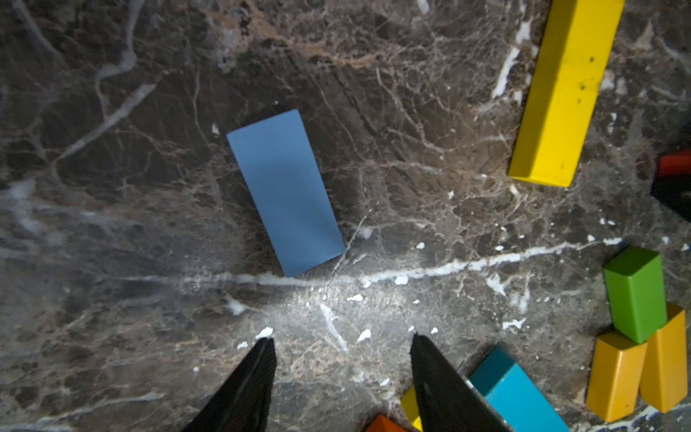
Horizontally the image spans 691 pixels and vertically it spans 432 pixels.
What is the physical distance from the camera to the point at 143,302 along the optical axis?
4.21 inches

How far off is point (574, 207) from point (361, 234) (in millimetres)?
143

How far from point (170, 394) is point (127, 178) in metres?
0.10

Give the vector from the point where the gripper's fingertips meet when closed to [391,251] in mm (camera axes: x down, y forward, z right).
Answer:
(-29, 36, 27)

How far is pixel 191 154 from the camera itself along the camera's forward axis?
0.332 ft

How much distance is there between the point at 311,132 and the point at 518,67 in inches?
4.58

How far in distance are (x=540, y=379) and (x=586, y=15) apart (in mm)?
216

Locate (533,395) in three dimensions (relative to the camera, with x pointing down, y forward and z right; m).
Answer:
(0.113, 0.157, 0.125)

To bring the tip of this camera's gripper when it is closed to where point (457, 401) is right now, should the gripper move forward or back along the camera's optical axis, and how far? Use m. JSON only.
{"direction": "back", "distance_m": 0.032}

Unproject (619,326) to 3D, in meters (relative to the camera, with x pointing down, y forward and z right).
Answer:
(0.081, 0.180, 0.209)

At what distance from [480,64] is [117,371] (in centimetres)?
22.2

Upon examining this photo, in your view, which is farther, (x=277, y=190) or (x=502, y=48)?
(x=502, y=48)

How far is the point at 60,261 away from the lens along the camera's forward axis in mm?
97

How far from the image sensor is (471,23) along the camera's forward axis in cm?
11.9

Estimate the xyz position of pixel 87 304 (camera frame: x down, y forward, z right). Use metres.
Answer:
(0.037, 0.102, -0.107)

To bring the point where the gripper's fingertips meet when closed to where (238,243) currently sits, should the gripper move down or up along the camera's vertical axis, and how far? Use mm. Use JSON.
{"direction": "up", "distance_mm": 36}

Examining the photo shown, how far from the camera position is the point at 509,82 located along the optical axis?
129 millimetres

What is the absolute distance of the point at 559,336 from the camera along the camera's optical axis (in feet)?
0.57

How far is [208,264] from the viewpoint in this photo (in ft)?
0.36

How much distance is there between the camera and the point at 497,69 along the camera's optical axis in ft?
0.41

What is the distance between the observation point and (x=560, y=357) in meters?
0.18

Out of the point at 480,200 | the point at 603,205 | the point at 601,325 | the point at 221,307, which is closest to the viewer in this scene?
the point at 221,307

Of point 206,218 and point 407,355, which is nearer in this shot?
point 206,218

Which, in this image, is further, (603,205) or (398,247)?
(603,205)

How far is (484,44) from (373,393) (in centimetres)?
19.1

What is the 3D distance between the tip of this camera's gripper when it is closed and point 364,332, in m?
0.05

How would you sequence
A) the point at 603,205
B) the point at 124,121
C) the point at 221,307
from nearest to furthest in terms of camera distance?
the point at 124,121 < the point at 221,307 < the point at 603,205
